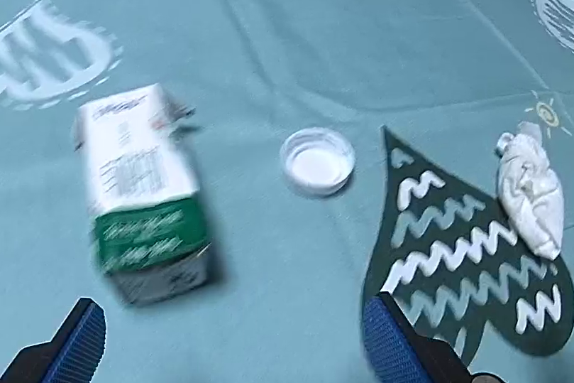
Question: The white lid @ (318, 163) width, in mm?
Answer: Probably around 41 millimetres.

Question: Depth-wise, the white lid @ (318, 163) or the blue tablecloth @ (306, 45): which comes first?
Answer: The closer one is the white lid.

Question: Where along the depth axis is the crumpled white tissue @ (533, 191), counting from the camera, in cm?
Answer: 21.3 centimetres or so.

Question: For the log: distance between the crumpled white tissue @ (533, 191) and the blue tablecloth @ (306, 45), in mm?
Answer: roughly 188 millimetres

